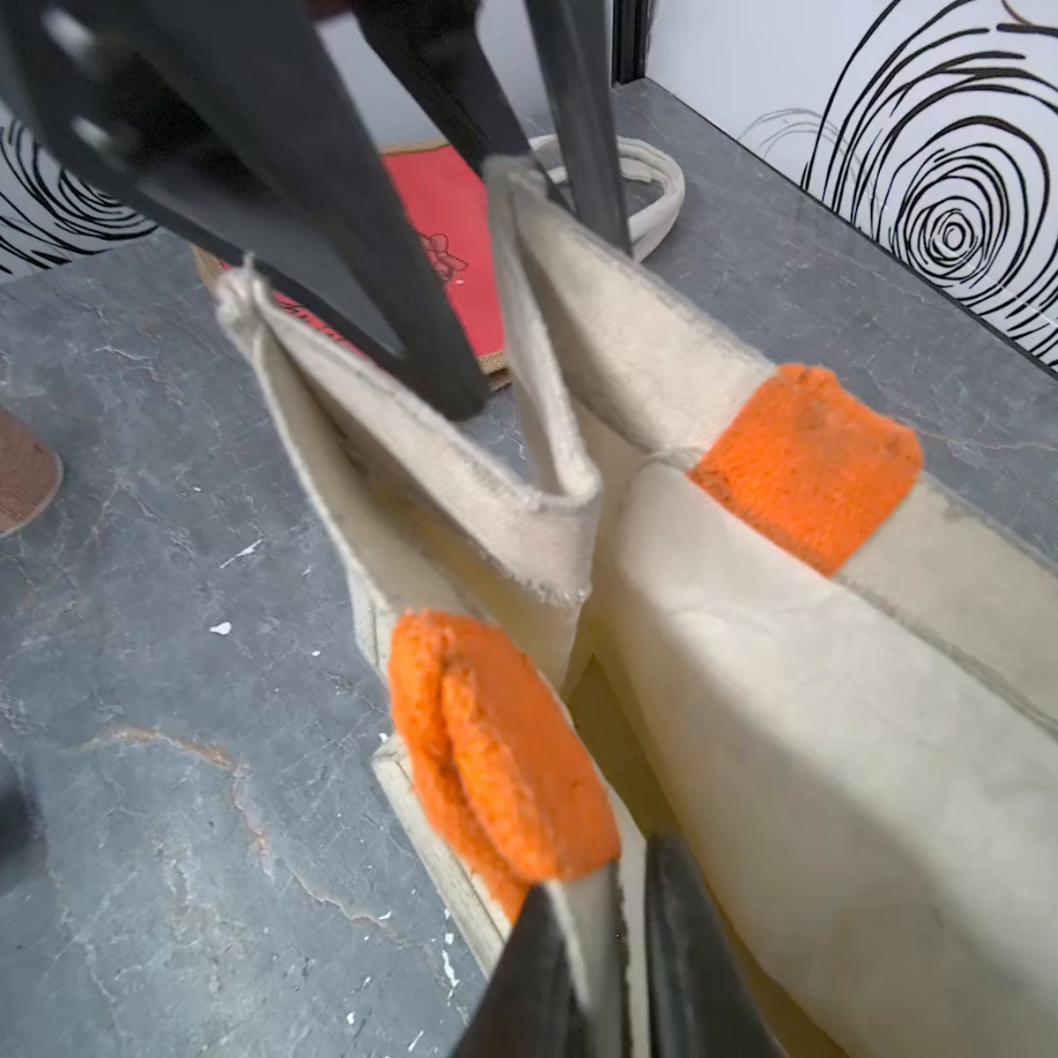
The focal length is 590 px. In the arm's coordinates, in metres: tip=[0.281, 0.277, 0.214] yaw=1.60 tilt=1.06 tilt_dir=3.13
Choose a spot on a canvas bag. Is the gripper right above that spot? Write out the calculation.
Canvas bag: at (853, 762)
Where the gripper would land: (585, 925)
Gap right in the image ~ 0.060 m
Gap up in the image ~ 0.025 m
Image right, in the arm's axes = (cos(yaw), sin(yaw)) = (cos(1.60), sin(1.60)) = (-0.029, 1.000)
Image up, in the arm's axes = (-sin(yaw), cos(yaw)) = (-1.000, -0.029)
Move = gap right * image right + gap up * image up = 0.060 * (-0.029, 1.000) + 0.025 * (-1.000, -0.029) = (-0.027, 0.059) m
Goal = tip + move = (0.281, 0.277) + (-0.027, 0.059) = (0.254, 0.336) m
Distance to move = sqrt((-0.027)**2 + 0.059**2) = 0.065 m
Lined up (within 0.02 m)? 0.065 >= 0.02, so no
